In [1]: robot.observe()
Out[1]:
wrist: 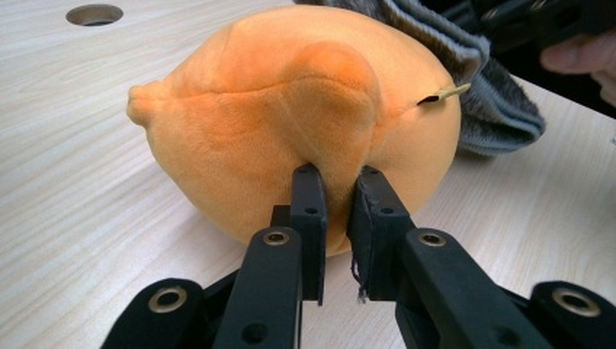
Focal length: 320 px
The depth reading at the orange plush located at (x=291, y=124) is 9.4 cm.
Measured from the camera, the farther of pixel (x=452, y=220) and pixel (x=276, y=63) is pixel (x=452, y=220).
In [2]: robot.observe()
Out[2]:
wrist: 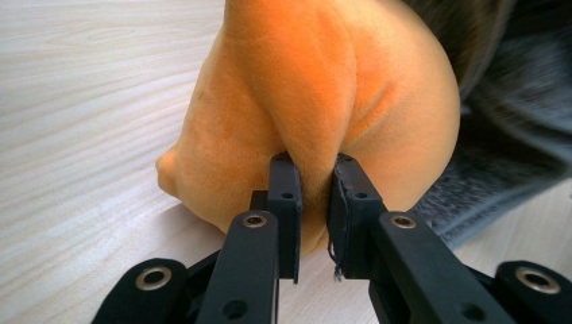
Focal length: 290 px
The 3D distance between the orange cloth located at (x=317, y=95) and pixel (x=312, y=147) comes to 1.6 cm.
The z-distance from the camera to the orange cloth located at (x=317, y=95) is 8.3 cm.
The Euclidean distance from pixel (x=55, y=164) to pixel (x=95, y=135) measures 2.6 cm.
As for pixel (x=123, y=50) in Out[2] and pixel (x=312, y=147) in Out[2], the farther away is pixel (x=123, y=50) in Out[2].
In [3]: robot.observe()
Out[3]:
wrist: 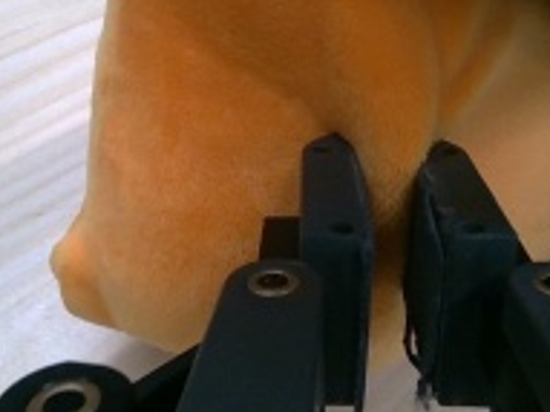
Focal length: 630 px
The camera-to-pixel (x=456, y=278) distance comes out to 7.5 cm.
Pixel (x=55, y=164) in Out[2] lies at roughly 15.5 cm from the camera.
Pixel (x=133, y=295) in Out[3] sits 12.3 cm from the camera.
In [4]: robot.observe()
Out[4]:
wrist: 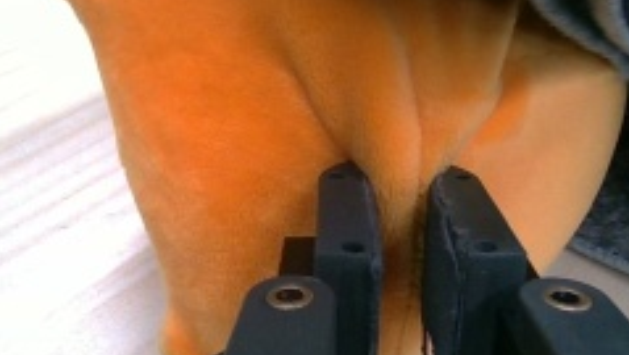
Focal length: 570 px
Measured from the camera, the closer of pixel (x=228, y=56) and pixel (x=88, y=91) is pixel (x=228, y=56).
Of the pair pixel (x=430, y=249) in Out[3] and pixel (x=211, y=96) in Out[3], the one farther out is pixel (x=211, y=96) in Out[3].
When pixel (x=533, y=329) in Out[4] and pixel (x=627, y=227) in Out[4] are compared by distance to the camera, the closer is pixel (x=533, y=329) in Out[4].
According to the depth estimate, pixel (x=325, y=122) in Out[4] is 9.5 cm from the camera.
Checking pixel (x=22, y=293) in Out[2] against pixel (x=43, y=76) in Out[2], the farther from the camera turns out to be pixel (x=43, y=76) in Out[2].
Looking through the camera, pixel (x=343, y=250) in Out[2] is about 7.6 cm away.
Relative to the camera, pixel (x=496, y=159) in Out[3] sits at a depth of 11.8 cm.
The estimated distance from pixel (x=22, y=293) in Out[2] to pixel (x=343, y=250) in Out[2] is 13.1 cm.
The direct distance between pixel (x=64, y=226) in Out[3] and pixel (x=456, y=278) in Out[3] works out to 14.4 cm.
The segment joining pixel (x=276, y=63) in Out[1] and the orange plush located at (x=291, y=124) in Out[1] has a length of 1.9 cm.
